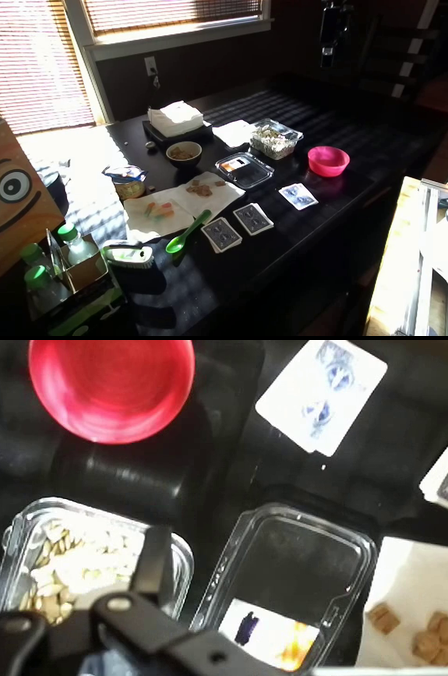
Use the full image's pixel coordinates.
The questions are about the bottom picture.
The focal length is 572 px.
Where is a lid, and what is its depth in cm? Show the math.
Location: (305, 559)
Edge pixels: (221, 556), (349, 614)
Apparent span = √((349 - 221)² + (614 - 556)²) = 141 px
Physical span ≈ 13.6 cm
Distance = focal length · physical span / apparent span = 572 · 13.6 / 141 = 55.2 cm
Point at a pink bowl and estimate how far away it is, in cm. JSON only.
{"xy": [111, 361], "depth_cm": 47.1}
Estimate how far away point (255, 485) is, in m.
0.51
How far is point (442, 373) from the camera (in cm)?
48.8
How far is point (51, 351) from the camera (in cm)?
45.0
